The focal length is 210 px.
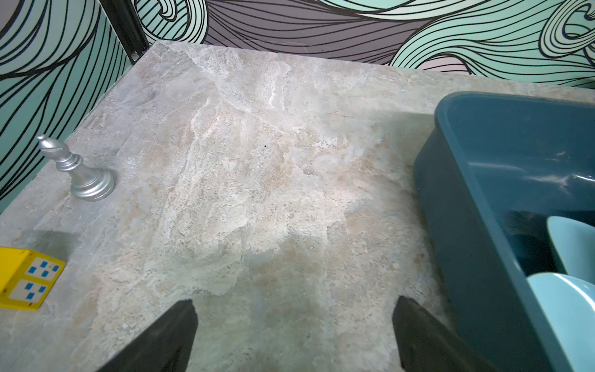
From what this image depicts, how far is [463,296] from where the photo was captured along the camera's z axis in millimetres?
132

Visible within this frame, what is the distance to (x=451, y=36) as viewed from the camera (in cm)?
33.8

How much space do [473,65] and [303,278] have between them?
0.456m

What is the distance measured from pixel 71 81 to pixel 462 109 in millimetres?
458

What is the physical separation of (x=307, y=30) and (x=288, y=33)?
32 mm

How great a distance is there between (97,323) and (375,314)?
0.186m

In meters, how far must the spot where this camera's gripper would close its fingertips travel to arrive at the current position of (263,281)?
0.065

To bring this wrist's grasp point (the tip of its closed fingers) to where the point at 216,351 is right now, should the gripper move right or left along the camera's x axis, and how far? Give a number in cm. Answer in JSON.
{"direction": "left", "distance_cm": 4.9}

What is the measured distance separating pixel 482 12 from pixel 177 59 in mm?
466

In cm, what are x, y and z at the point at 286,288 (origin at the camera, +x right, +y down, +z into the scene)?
(-0.6, 6.9, 15.3)

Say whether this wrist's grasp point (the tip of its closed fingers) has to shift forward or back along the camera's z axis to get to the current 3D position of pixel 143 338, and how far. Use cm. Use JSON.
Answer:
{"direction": "back", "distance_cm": 2.5}

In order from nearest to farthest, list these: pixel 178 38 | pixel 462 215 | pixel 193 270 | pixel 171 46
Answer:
pixel 462 215 < pixel 193 270 < pixel 171 46 < pixel 178 38

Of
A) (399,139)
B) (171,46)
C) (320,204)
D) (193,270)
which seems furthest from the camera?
(171,46)

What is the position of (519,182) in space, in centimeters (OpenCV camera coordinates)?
(23.0, -0.5, 21.2)

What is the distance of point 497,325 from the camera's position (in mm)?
107

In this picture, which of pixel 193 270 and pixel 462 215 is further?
pixel 193 270

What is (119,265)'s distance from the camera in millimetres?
153

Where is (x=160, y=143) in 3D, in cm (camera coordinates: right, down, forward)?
(-14.1, -4.5, 22.0)

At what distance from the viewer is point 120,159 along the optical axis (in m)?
0.205

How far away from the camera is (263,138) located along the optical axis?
0.765ft

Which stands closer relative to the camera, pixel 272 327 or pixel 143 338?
pixel 143 338

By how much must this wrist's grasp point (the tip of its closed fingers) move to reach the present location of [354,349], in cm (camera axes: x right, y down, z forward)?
(3.9, 4.8, 4.1)

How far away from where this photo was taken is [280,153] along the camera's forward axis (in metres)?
0.223

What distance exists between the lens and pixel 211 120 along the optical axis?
9.60 inches

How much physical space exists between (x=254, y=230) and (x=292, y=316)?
67 millimetres

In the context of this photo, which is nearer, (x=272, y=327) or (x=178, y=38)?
(x=272, y=327)

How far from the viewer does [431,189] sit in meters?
0.171
